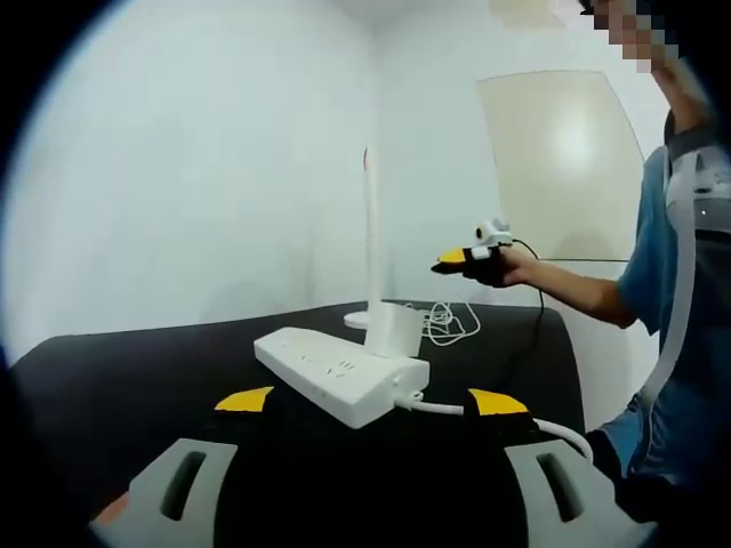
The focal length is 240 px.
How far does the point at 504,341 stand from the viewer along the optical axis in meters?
0.348

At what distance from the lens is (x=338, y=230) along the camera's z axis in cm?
84.5

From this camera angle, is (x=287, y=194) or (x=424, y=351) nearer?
(x=424, y=351)

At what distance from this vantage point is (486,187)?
708mm

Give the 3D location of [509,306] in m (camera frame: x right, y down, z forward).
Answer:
(0.443, 0.076, 0.682)

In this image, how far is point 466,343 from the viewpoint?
359 millimetres

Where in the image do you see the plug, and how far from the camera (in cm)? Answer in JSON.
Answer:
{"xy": [393, 327], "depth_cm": 21.7}

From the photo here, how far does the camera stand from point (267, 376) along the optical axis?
0.245 meters

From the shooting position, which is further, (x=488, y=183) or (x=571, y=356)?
(x=488, y=183)

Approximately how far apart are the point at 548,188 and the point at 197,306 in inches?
41.02

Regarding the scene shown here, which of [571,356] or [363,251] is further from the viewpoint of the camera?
[363,251]

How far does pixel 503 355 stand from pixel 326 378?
24.3 cm

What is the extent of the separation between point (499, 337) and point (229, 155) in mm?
773

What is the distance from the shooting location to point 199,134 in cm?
43.2

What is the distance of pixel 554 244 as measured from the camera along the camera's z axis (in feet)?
1.879

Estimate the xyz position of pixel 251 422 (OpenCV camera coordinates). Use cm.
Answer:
(-4.8, 5.6, 7.6)

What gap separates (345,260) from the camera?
87.4 centimetres

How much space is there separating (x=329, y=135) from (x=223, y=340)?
792 millimetres
